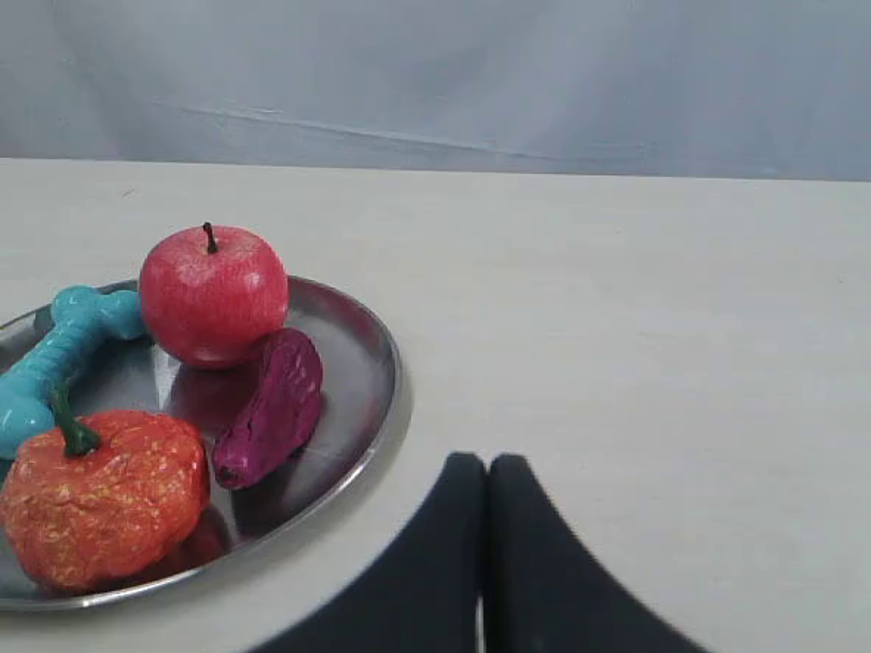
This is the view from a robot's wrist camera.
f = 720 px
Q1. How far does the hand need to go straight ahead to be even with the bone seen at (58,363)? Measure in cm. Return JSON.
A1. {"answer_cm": 25.7}

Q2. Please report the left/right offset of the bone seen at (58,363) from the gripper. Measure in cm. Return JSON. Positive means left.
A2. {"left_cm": 21.6}

